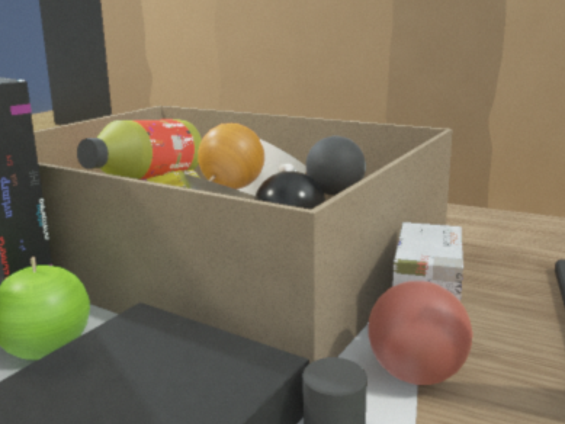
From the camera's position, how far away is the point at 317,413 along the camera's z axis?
0.33m

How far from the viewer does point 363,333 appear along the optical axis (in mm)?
458

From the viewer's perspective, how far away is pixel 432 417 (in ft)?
1.20

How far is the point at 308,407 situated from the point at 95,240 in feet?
0.79

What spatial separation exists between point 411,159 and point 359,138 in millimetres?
156

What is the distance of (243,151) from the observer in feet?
1.72

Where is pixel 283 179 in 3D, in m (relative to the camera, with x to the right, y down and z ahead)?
(0.001, -0.029, 0.513)

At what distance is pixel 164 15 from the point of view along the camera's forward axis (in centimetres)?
99.5

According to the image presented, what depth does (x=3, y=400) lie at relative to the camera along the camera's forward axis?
1.057 feet

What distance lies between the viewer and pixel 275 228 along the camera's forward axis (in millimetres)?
379

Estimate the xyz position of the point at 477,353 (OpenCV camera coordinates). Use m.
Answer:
(0.140, 0.101, 0.431)

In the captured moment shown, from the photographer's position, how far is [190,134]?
2.131ft

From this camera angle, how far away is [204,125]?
76.3cm

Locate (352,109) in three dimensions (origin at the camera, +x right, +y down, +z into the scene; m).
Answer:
(0.107, -0.159, 0.900)
